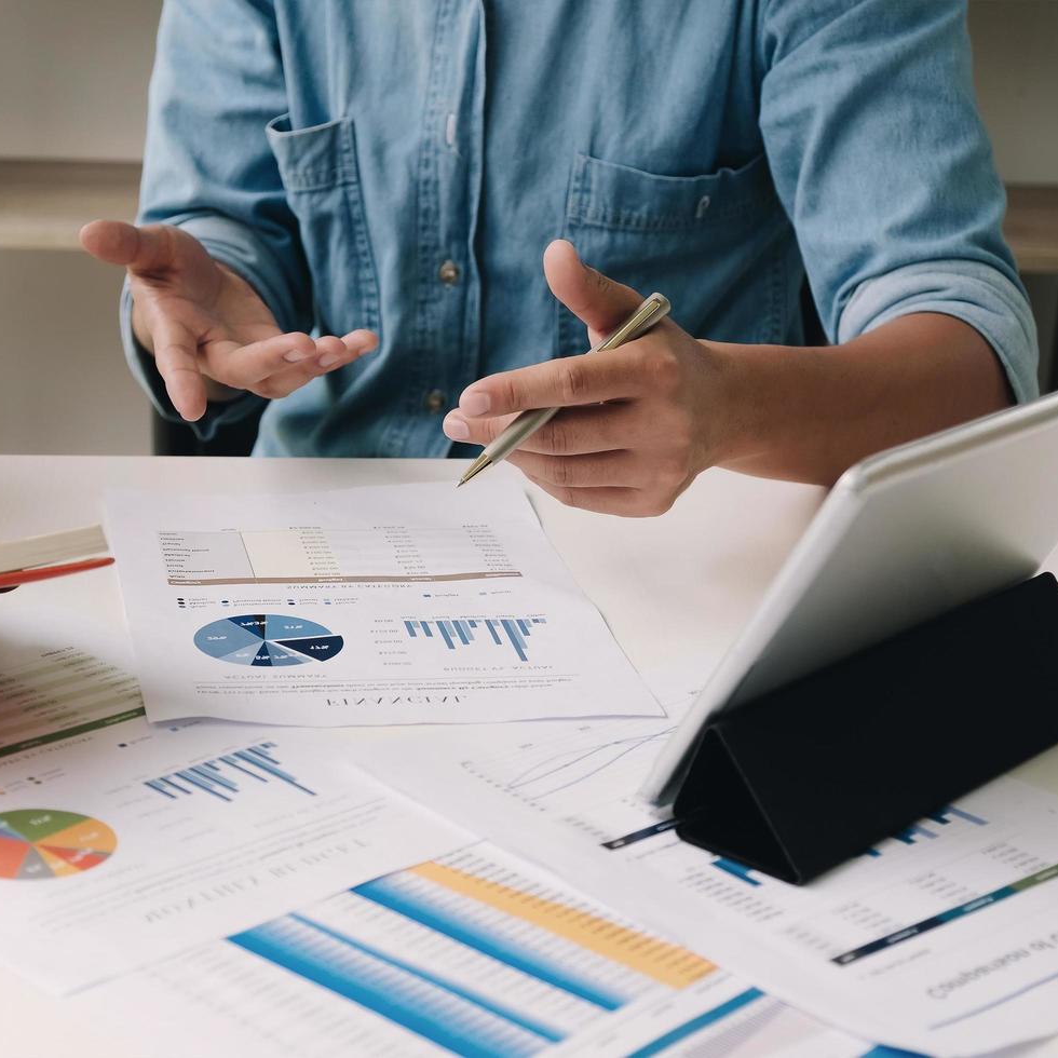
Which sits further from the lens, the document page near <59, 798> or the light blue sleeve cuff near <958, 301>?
The light blue sleeve cuff is deeper.
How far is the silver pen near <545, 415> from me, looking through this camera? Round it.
Maybe 92 cm.
